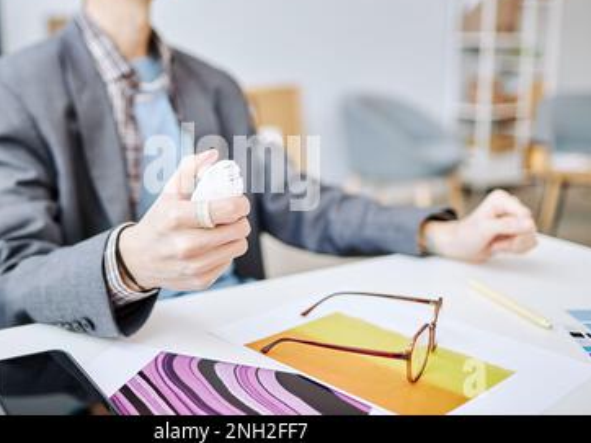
**Question:** Distance of the black smartphone at 41,386 relative to the spot at 213,255 in millimetres? Digits only.
**Answer:** 160

**Question:** Where along the depth axis is the yellow pencil, counting from the camera in millimetres? Digits only.
**Answer:** 982

**Question:** which is deeper the black smartphone or the spot at 7,93
**Answer:** spot at 7,93

